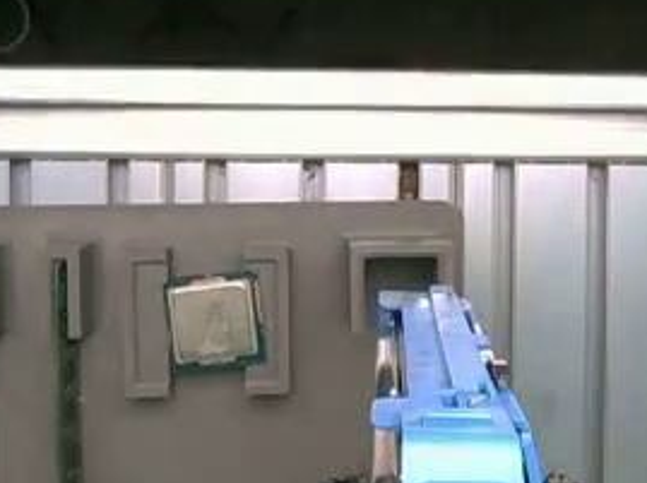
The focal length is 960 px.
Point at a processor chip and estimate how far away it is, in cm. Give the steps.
Pixel: (215, 308)
Endpoints: (171, 326), (260, 317)
Span in the image = sqrt((260 - 171)^2 + (326 - 317)^2) = 89 px
Physical span ≈ 3.5 cm
Depth = focal length * physical span / span in the image = 960 * 3.5 / 89 = 37.8 cm
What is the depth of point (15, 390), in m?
0.38
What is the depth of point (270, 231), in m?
0.39
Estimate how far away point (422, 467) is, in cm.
13.7
